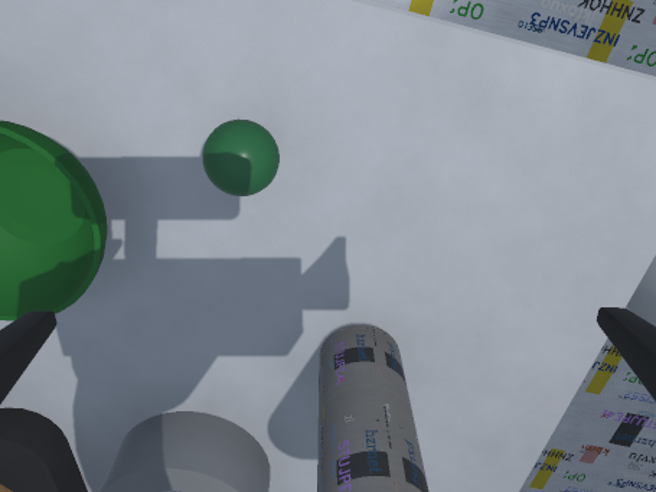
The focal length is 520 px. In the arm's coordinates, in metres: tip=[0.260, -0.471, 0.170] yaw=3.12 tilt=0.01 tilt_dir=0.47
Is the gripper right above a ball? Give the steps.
Ball: pixel (241, 157)
Where the gripper would land: (324, 113)
Offset right in the image ≈ -0.041 m
Offset up in the image ≈ -0.013 m
Image right, in the arm's axes = (cos(yaw), sin(yaw)) = (cos(3.12), sin(3.12)) = (-1.000, 0.022)
Image up, in the arm's axes = (-sin(yaw), cos(yaw)) = (-0.022, -1.000)
Move = offset right * image right + offset up * image up = -0.041 * (-1.000, 0.022) + (-0.013) * (-0.022, -1.000) = (0.041, 0.012) m
Goal = tip + move = (0.260, -0.471) + (0.041, 0.012) = (0.301, -0.459) m
Distance to move = sqrt(0.041^2 + 0.012^2) = 0.043 m
Lined up (within 0.02 m)? 0.043 >= 0.02, so no
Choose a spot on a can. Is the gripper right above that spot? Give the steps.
Can: pixel (366, 419)
Where the gripper would land: (324, 113)
Offset right in the image ≈ 0.019 m
Offset up in the image ≈ -0.134 m
Image right, in the arm's axes = (cos(yaw), sin(yaw)) = (cos(3.12), sin(3.12)) = (-1.000, 0.022)
Image up, in the arm's axes = (-sin(yaw), cos(yaw)) = (-0.022, -1.000)
Move = offset right * image right + offset up * image up = 0.019 * (-1.000, 0.022) + (-0.134) * (-0.022, -1.000) = (-0.016, 0.134) m
Goal = tip + move = (0.260, -0.471) + (-0.016, 0.134) = (0.244, -0.337) m
Distance to move = sqrt((-0.016)^2 + 0.134^2) = 0.135 m
Lined up (within 0.02 m)? 0.135 >= 0.02, so no
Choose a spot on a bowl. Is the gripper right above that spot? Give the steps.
Bowl: pixel (18, 221)
Where the gripper would land: (324, 113)
Offset right in the image ≈ -0.182 m
Offset up in the image ≈ -0.060 m
Image right, in the arm's axes = (cos(yaw), sin(yaw)) = (cos(3.12), sin(3.12)) = (-1.000, 0.022)
Image up, in the arm's axes = (-sin(yaw), cos(yaw)) = (-0.022, -1.000)
Move = offset right * image right + offset up * image up = -0.182 * (-1.000, 0.022) + (-0.060) * (-0.022, -1.000) = (0.183, 0.056) m
Goal = tip + move = (0.260, -0.471) + (0.183, 0.056) = (0.443, -0.415) m
Distance to move = sqrt(0.183^2 + 0.056^2) = 0.191 m
Lined up (within 0.02 m)? 0.191 >= 0.02, so no
